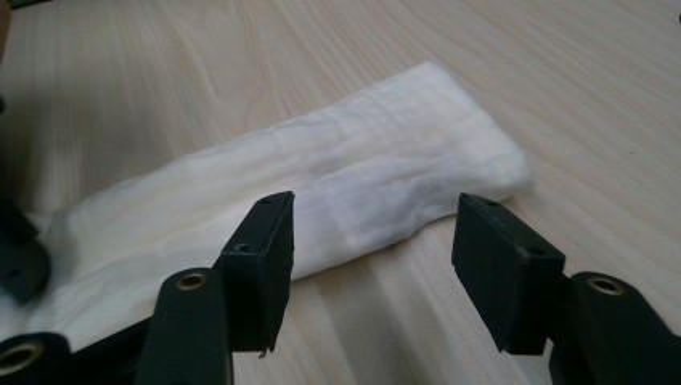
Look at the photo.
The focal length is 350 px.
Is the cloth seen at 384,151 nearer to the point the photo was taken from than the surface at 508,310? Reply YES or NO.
NO

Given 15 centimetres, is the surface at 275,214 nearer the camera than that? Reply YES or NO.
YES

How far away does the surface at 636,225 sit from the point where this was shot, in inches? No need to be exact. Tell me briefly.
The surface at 636,225 appears at a camera distance of 6 inches.

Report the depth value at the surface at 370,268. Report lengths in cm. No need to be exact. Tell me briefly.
The surface at 370,268 appears at a camera distance of 14 centimetres.

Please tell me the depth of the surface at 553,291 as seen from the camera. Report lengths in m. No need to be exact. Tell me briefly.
The surface at 553,291 sits 0.07 metres from the camera.

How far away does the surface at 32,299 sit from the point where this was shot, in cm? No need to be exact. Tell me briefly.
Seen from the camera, the surface at 32,299 lies at a depth of 13 centimetres.

